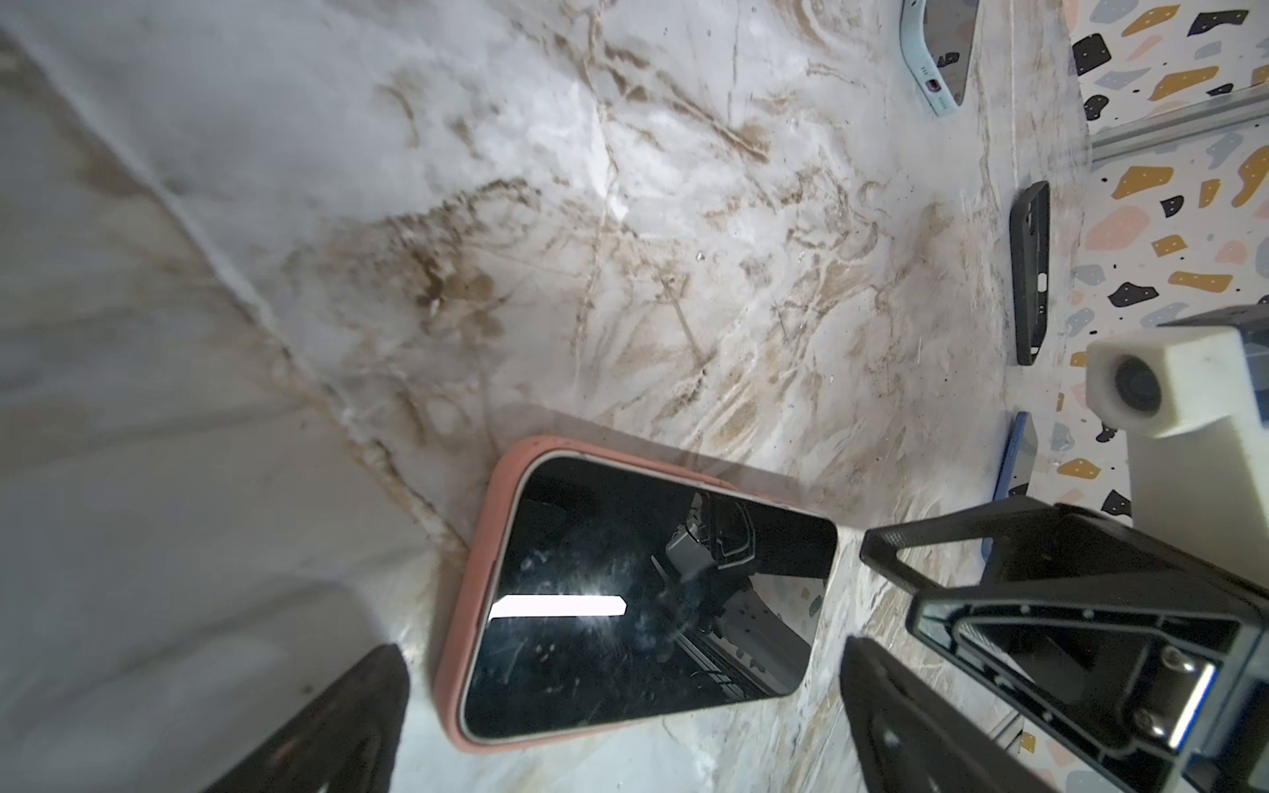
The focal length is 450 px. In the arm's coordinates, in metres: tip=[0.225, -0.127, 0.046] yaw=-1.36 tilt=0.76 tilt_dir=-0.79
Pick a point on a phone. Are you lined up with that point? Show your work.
Phone: pixel (641, 596)
Going straight down, the gripper lands at: (552, 618)
Error right in the picture ≈ 0.028 m
Error up in the picture ≈ -0.002 m
Picture right, in the arm's axes = (cos(yaw), sin(yaw)) = (cos(-1.36), sin(-1.36)) = (0.209, -0.978)
Picture up, in the arm's axes = (-sin(yaw), cos(yaw)) = (0.978, 0.209)
Move = error right × picture right + error up × picture up = 0.028 × (0.209, -0.978) + (-0.002) × (0.978, 0.209) = (0.004, -0.028) m
New position = tip + move = (0.225, -0.127) + (0.004, -0.028) = (0.229, -0.155) m
Length of the move = √(0.004² + (-0.028)²) = 0.028 m
Lined up (within 0.02 m)? 0.028 ≥ 0.02, so no
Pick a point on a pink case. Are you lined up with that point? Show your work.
Pink case: pixel (513, 466)
Going straight down, the gripper lands at: (552, 618)
Error right in the picture ≈ -0.010 m
Error up in the picture ≈ 0.038 m
Picture right, in the arm's axes = (cos(yaw), sin(yaw)) = (cos(-1.36), sin(-1.36)) = (0.209, -0.978)
Picture up, in the arm's axes = (-sin(yaw), cos(yaw)) = (0.978, 0.209)
Move = error right × picture right + error up × picture up = -0.010 × (0.209, -0.978) + 0.038 × (0.978, 0.209) = (0.035, 0.018) m
New position = tip + move = (0.225, -0.127) + (0.035, 0.018) = (0.260, -0.109) m
Length of the move = √(0.035² + 0.018²) = 0.039 m
Lined up (within 0.02 m)? 0.039 ≥ 0.02, so no
